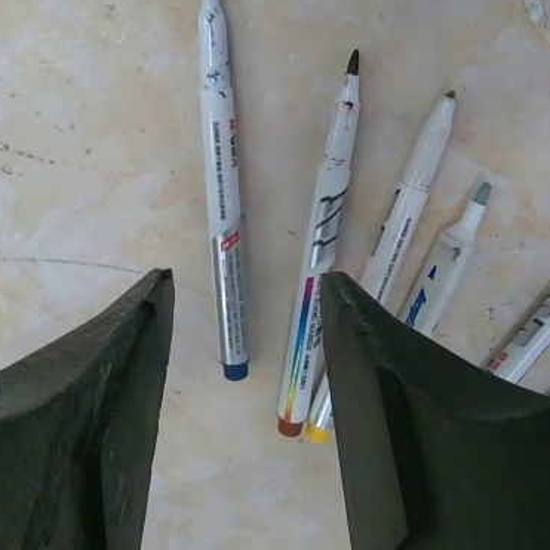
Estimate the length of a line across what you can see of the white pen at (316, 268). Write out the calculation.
Real size ≈ 13.4 cm
Edges: (289, 436), (352, 52)
Size in pixels = √((352 − 289)² + (436 − 52)²) = 389 px
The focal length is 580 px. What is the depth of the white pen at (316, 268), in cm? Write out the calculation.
Distance = focal length × real size ÷ size in pixels = 580 × 13.4 ÷ 389 = 20.0 cm
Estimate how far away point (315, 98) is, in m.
0.181
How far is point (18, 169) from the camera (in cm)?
18.8
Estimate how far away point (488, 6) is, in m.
0.172
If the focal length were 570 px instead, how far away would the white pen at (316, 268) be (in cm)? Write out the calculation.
Distance = focal length × real size ÷ size in pixels = 570 × 13.4 ÷ 389 = 19.6 cm
